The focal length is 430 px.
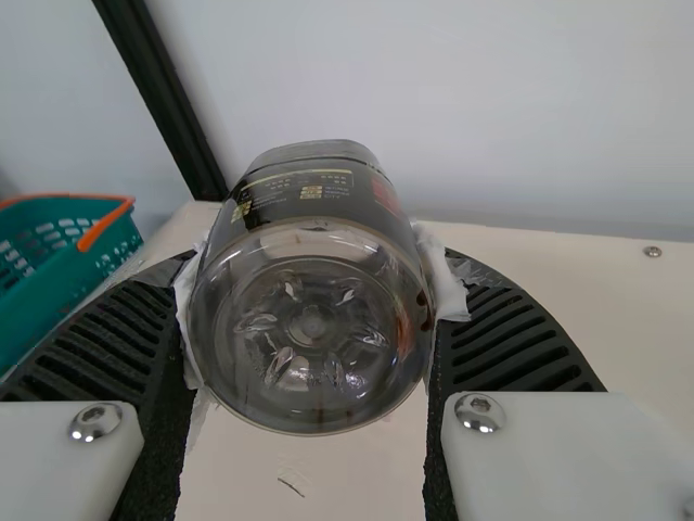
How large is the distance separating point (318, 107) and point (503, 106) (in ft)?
0.707

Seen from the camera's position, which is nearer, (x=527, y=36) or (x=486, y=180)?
(x=527, y=36)

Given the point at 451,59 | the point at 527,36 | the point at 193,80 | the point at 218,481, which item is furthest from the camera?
the point at 193,80

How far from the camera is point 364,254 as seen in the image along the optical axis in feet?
0.301

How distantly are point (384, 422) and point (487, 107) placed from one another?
32.2 centimetres

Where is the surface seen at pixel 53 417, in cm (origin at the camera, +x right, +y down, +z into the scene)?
(-4.3, 2.3, 6.2)

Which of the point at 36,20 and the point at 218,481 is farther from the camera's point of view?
the point at 36,20

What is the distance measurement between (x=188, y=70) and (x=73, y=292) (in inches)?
12.71

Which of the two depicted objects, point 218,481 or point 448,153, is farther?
point 448,153

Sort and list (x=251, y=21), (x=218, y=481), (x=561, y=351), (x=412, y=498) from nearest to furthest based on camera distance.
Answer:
(x=561, y=351)
(x=412, y=498)
(x=218, y=481)
(x=251, y=21)

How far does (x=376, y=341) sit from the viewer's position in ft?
0.325

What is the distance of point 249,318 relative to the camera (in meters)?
0.097

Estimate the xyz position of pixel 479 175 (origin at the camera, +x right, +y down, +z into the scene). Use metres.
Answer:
(0.152, -0.097, 0.488)

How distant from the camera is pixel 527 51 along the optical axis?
0.387 meters

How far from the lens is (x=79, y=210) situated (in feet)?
2.263

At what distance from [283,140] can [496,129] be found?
10.81 inches

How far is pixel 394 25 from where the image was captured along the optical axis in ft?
1.375

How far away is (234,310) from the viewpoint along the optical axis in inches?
3.75

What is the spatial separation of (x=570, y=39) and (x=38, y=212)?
793 millimetres

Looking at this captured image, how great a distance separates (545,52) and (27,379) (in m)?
0.440

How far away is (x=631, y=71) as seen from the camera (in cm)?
36.4

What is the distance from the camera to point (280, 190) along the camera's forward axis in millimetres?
103

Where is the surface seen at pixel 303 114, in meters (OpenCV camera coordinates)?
(-0.056, -0.182, 0.533)
